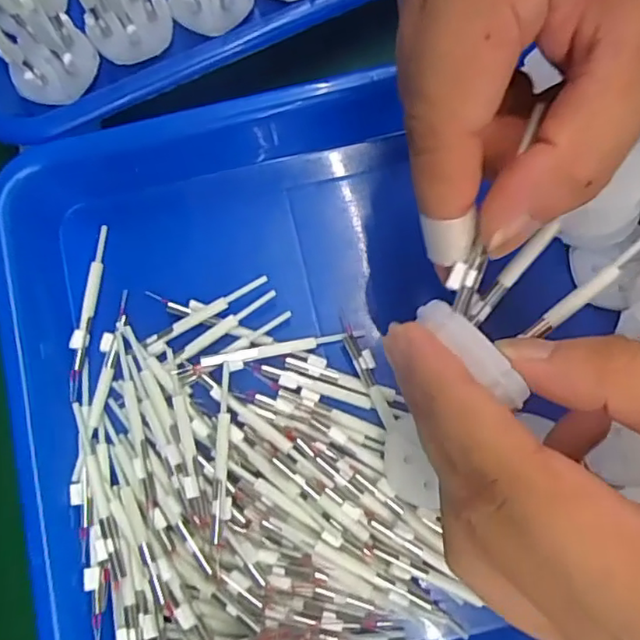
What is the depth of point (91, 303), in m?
0.242
